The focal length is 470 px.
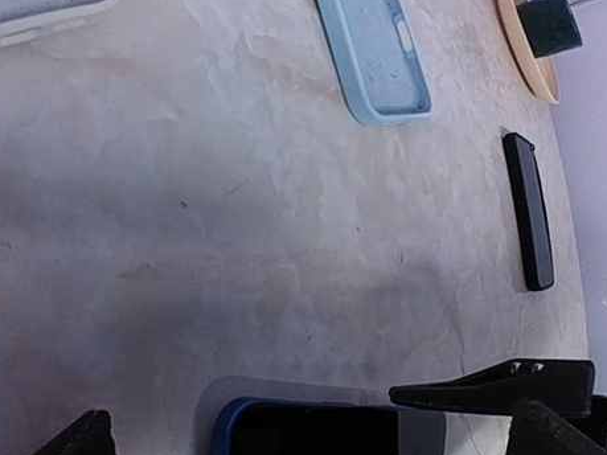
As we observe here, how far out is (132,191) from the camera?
0.129 m

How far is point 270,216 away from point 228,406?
69mm

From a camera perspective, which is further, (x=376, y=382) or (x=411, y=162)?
(x=411, y=162)

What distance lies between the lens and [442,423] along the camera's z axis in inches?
8.72

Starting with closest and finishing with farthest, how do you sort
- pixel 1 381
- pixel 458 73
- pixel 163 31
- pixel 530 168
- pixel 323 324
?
pixel 1 381 < pixel 163 31 < pixel 323 324 < pixel 458 73 < pixel 530 168

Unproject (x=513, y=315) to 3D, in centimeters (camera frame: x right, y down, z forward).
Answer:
(17.1, 7.3, 35.0)

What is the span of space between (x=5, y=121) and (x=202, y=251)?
71 millimetres

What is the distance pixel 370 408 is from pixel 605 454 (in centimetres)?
12.0

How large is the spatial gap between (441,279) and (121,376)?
0.193 metres

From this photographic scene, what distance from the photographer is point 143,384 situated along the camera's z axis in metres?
0.121

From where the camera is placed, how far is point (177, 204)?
0.140 meters

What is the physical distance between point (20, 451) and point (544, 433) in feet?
0.387

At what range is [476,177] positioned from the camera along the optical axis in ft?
1.098

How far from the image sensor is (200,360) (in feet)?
0.447

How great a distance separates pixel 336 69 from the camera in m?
0.218

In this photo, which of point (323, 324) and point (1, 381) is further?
point (323, 324)

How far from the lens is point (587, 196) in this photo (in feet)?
2.247

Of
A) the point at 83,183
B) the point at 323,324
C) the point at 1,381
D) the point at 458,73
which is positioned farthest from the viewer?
the point at 458,73

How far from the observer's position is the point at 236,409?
132mm

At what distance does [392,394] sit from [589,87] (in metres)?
0.749

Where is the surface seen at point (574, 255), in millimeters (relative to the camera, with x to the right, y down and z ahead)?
(393, 45, 601)

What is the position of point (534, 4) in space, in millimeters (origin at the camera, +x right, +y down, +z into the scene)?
(325, -309, 547)

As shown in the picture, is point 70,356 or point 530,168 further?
point 530,168
